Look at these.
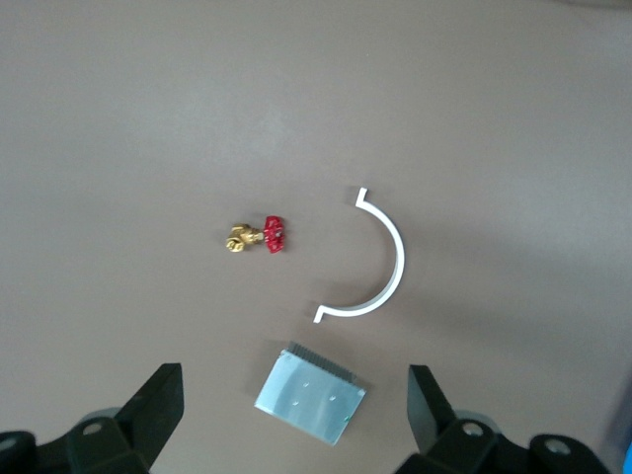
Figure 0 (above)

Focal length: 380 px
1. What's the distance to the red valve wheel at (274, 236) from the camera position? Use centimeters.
50.6cm
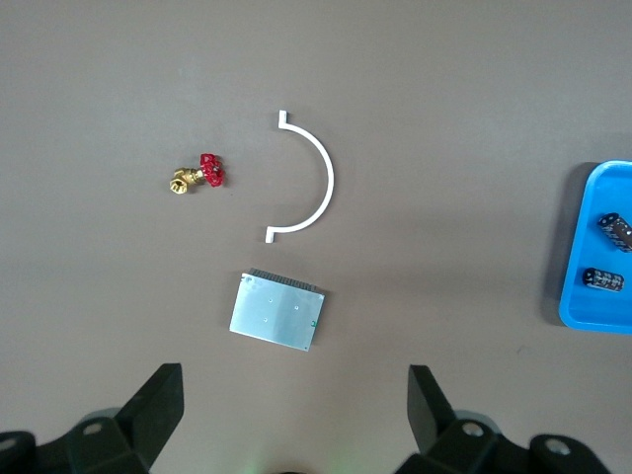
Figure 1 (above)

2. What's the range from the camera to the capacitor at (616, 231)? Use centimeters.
56.8cm
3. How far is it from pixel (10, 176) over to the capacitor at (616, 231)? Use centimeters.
93.7cm
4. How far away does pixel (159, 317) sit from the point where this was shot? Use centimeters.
63.8cm
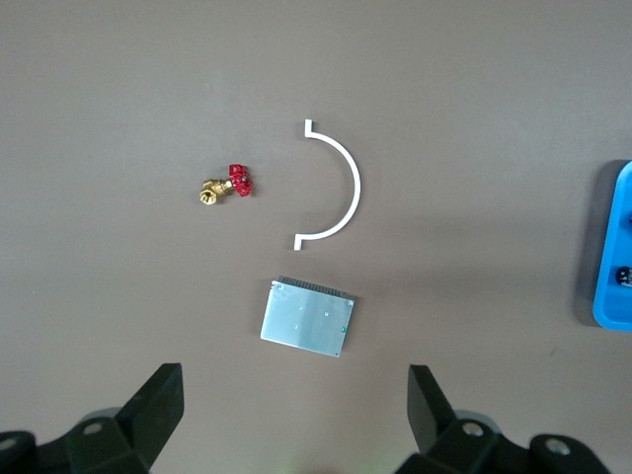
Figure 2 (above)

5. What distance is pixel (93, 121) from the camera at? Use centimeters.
59.9cm
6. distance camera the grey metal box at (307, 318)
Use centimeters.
59.8cm
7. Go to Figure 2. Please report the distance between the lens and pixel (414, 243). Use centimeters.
60.8cm
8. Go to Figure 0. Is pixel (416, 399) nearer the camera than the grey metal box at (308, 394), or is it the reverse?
pixel (416, 399)
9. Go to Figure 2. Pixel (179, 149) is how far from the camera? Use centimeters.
60.0cm
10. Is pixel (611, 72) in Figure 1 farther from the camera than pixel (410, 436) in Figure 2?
no
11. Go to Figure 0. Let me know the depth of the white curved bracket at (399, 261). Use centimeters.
51.9cm
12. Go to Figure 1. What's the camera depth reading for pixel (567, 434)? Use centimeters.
66.5cm
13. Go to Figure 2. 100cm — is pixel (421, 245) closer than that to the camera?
yes
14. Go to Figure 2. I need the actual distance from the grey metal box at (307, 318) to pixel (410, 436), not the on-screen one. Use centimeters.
29.0cm
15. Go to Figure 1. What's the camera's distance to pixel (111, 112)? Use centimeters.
57.8cm
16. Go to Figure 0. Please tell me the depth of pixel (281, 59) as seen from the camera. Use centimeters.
51.3cm
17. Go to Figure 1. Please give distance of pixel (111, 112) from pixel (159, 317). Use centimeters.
33.4cm
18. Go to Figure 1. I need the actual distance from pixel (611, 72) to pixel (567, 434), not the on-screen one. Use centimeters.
59.6cm
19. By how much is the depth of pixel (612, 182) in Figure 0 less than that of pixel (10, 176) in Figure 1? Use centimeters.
9.9cm
